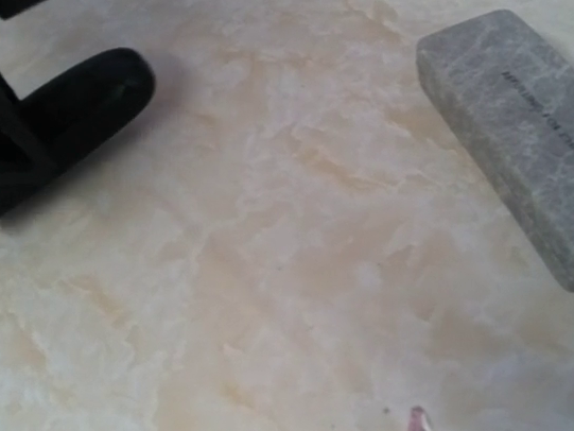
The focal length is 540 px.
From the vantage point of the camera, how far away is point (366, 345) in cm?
24.4

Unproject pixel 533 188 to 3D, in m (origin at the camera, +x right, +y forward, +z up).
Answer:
(0.109, 0.227, 0.012)

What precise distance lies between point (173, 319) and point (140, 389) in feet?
0.130

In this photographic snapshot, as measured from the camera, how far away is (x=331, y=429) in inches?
8.95

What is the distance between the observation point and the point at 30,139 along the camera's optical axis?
0.902 feet

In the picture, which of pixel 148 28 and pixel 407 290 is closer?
pixel 407 290

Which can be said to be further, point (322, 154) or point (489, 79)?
point (322, 154)

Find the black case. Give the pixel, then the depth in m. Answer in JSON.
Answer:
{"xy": [72, 106], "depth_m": 0.312}

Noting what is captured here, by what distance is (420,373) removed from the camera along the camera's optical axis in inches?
9.09

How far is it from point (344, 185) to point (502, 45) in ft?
0.382

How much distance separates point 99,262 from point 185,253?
5.5cm

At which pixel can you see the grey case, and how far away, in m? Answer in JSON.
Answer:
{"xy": [538, 138], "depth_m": 0.239}

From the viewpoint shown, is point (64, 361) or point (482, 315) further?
point (64, 361)

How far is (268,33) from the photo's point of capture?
1.245 ft

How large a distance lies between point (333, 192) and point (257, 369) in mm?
103

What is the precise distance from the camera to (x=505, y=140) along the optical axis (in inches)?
9.56

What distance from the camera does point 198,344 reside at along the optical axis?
0.867 feet

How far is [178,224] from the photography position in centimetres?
30.7

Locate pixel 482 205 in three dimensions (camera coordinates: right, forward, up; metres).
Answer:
(0.100, 0.267, 0.005)
